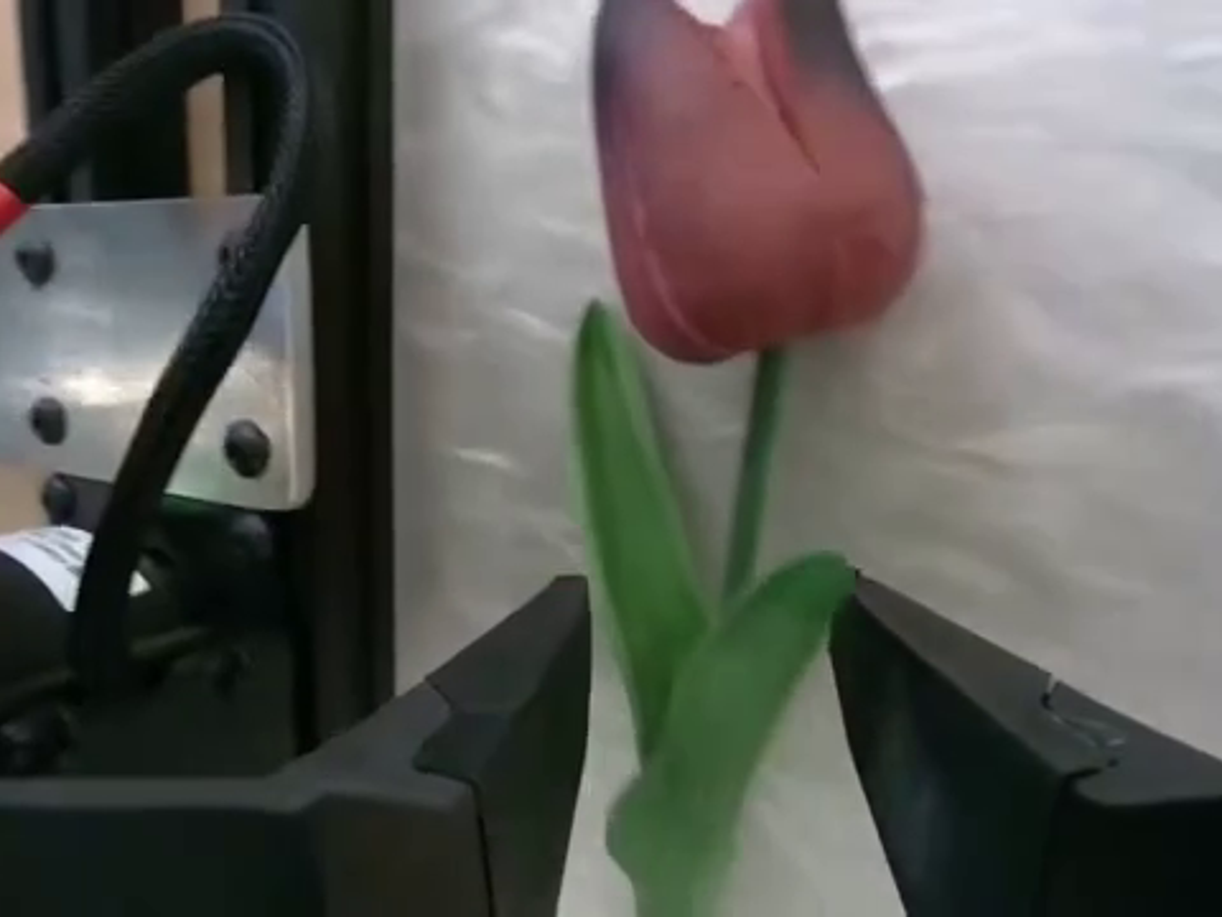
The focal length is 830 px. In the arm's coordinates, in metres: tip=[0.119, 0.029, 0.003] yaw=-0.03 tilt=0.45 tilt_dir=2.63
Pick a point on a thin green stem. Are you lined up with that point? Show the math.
Thin green stem: at (742, 531)
Going straight down, the gripper lands at: (775, 555)
Offset right in the picture ≈ -0.005 m
Offset up in the picture ≈ 0.004 m
Picture right, in the arm's axes = (cos(yaw), sin(yaw)) = (cos(-0.03), sin(-0.03)) = (1.000, -0.030)
Picture up, in the arm's axes = (-sin(yaw), cos(yaw)) = (0.030, 1.000)
Move = offset right * picture right + offset up * picture up = -0.005 * (1.000, -0.030) + 0.004 * (0.030, 1.000) = (-0.005, 0.004) m
New position = tip + move = (0.119, 0.029) + (-0.005, 0.004) = (0.114, 0.033) m
Length of the move = sqrt((-0.005)^2 + 0.004^2) = 0.006 m
Lined up (within 0.02 m)? 0.006 < 0.02, so yes
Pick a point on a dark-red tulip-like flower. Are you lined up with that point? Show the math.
Dark-red tulip-like flower: at (752, 156)
Going straight down, the gripper lands at: (775, 555)
Offset right in the picture ≈ 0.005 m, after correcting for the viewing angle (in raw pixels, the point is left of the landing spot)
Offset up in the picture ≈ 0.057 m
Picture right, in the arm's axes = (cos(yaw), sin(yaw)) = (cos(-0.03), sin(-0.03)) = (1.000, -0.030)
Picture up, in the arm's axes = (-sin(yaw), cos(yaw)) = (0.030, 1.000)
Move = offset right * picture right + offset up * picture up = 0.005 * (1.000, -0.030) + 0.057 * (0.030, 1.000) = (0.007, 0.057) m
New position = tip + move = (0.119, 0.029) + (0.007, 0.057) = (0.126, 0.086) m
Length of the move = sqrt(0.007^2 + 0.057^2) = 0.057 m
Lined up (within 0.02 m)? 0.057 >= 0.02, so no
